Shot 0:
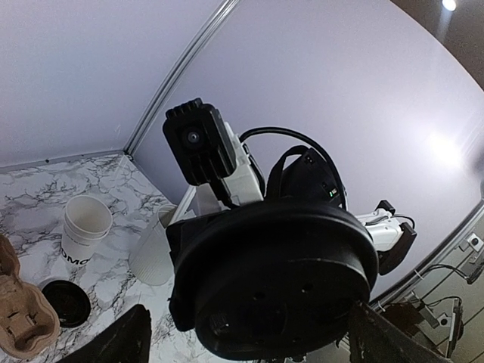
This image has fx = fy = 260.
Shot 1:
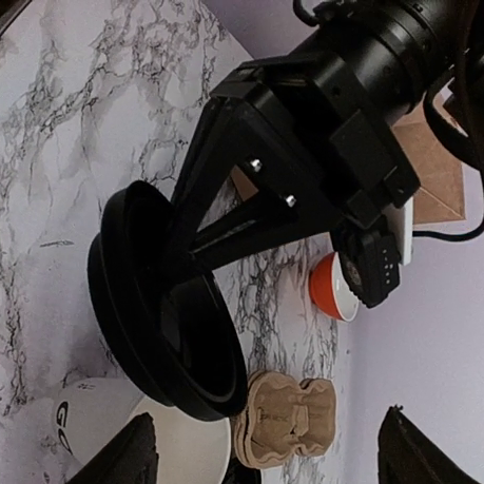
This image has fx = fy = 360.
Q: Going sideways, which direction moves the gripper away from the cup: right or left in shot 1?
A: left
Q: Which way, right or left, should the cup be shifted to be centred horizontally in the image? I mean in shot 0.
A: right
